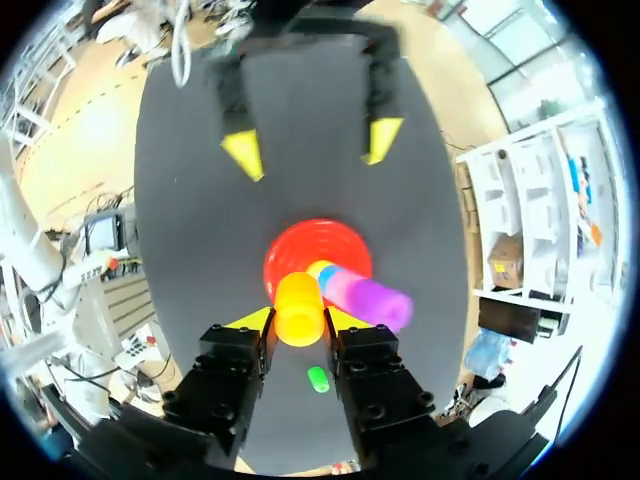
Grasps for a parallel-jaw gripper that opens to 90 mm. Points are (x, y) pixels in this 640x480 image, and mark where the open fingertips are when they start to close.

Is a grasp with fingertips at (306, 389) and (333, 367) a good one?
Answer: Yes

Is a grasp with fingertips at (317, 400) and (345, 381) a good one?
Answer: No

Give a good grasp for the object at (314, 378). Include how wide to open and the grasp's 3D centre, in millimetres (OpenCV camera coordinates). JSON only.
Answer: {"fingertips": [[305, 382], [330, 373]], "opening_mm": 48, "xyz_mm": [19, 258, 314]}

